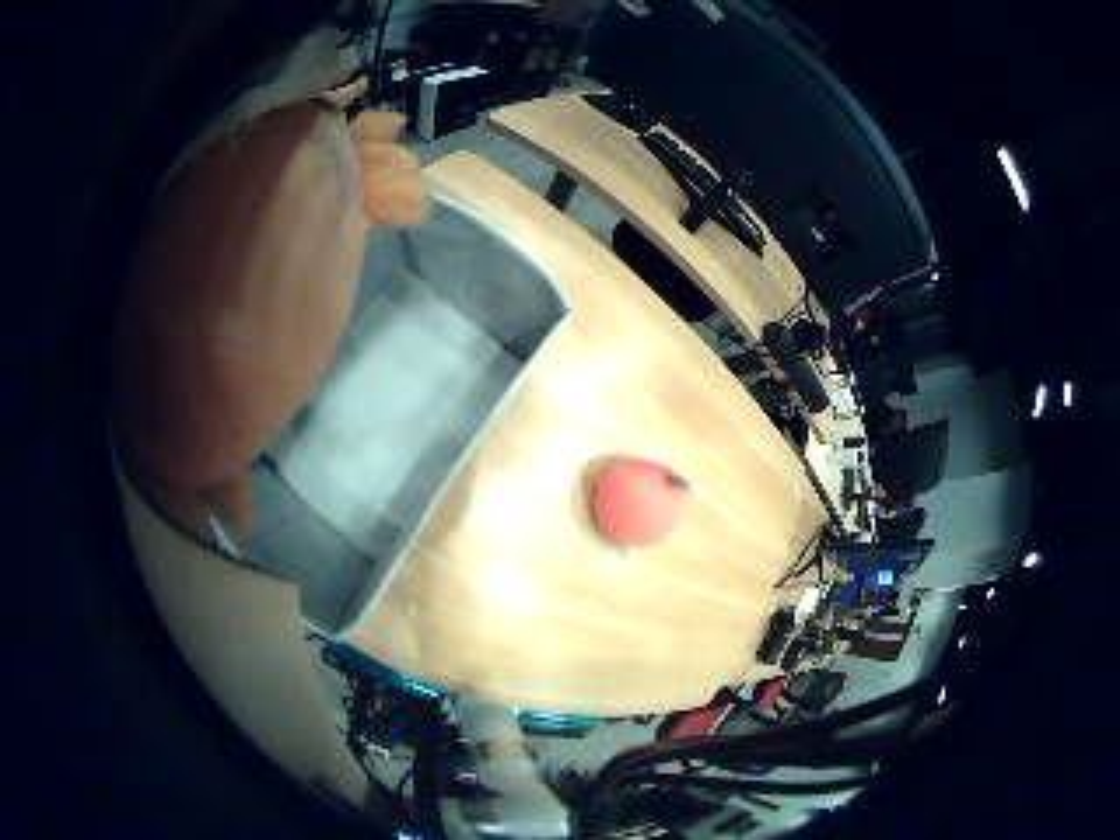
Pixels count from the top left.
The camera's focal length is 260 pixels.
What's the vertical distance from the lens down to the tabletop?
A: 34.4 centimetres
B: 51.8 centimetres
A
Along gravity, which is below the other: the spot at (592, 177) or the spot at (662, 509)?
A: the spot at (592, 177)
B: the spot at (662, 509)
A
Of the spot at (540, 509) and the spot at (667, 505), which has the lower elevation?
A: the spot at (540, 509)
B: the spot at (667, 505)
A
